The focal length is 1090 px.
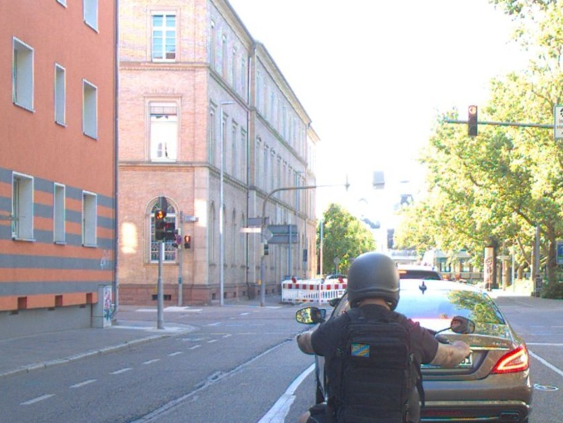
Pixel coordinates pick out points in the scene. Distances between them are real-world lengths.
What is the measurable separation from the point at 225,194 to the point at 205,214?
5.37 m

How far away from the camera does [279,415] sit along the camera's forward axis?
39.6 ft

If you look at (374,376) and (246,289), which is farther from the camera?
(246,289)

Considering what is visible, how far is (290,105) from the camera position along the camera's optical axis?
8010 cm

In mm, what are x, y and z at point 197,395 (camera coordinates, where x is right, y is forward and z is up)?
(-1081, 14265, -2264)

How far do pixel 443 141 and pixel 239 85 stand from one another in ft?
68.7

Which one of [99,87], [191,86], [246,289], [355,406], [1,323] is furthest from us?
[246,289]

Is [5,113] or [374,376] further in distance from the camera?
[5,113]

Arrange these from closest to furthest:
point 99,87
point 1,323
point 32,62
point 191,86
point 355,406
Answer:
point 355,406
point 1,323
point 32,62
point 99,87
point 191,86

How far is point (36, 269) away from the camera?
25.5 metres

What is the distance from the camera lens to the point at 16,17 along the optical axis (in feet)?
80.4

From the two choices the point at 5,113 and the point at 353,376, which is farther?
the point at 5,113

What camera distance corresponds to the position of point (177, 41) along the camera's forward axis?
4975cm

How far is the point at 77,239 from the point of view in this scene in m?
28.5

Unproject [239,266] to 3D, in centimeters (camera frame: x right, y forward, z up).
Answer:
(-216, 5826, -280)

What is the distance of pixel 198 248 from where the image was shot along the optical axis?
49.0 metres

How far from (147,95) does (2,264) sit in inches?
1055

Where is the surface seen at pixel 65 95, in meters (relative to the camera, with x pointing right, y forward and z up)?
(-5.23, 27.83, 2.66)

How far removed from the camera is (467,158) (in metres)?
73.7

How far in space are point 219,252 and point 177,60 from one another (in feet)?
28.5

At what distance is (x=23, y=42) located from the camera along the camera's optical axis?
2490 cm

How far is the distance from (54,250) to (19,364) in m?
8.35

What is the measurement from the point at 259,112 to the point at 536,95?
56.2 feet
